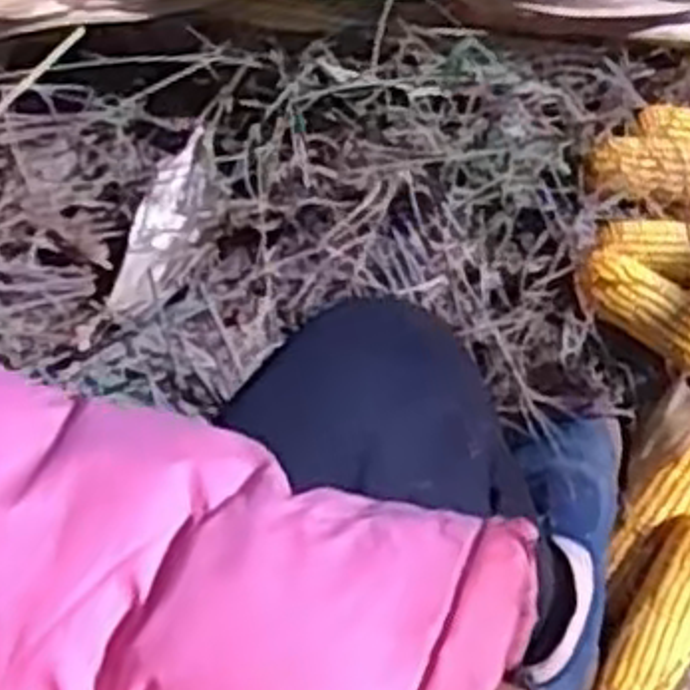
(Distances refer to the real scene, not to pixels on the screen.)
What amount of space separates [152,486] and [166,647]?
0.132 ft

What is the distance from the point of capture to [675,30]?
99.5cm

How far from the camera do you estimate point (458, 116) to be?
101.7 cm

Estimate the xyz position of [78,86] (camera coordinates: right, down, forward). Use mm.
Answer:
(-222, -218, 1074)

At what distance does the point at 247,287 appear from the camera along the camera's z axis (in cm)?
104.8

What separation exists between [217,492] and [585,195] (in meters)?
0.750

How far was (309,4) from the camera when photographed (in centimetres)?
101.0

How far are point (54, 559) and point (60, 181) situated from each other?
0.933m

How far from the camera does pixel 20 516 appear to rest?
308 millimetres

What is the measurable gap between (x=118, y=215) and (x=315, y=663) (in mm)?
830

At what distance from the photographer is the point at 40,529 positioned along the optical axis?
30.6 centimetres

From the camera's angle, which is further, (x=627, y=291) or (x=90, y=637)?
(x=627, y=291)

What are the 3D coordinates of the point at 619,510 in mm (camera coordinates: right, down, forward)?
(202, 121, 931)

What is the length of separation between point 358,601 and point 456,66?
753mm

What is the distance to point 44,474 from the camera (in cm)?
31.2

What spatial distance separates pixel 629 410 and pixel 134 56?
1.574ft

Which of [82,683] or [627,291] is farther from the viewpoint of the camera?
[627,291]

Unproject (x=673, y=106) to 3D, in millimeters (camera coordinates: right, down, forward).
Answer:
(290, -210, 1076)

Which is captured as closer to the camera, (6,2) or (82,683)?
(82,683)

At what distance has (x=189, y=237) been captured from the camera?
42.02 inches

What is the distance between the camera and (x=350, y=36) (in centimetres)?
105.0
